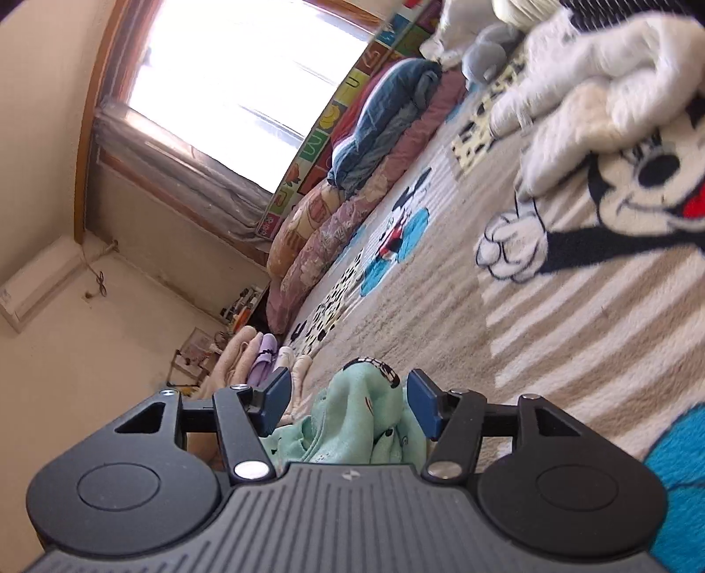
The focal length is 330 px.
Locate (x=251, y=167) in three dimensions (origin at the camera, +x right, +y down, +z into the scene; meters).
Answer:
(-0.531, -0.716, 1.662)

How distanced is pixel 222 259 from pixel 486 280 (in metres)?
2.16

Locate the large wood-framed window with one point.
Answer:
(229, 84)

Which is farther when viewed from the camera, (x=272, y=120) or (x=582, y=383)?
(x=272, y=120)

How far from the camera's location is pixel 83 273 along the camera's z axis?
1.77 metres

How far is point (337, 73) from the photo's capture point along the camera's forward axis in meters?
1.34

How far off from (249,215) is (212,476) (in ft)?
6.01

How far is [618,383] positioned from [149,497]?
0.15 metres

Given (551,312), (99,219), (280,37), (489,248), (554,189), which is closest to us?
(551,312)

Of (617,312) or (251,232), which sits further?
(251,232)

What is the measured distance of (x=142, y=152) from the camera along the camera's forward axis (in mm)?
1687

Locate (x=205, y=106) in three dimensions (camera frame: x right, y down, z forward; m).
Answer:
(-0.802, -1.078, 1.503)

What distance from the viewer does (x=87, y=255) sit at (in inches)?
72.89

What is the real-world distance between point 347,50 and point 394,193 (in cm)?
95.7

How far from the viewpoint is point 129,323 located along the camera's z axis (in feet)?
6.05

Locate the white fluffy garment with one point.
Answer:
[595, 79]

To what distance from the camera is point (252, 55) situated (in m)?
1.32

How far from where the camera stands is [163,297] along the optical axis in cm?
212.6

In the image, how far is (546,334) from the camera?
0.14 metres
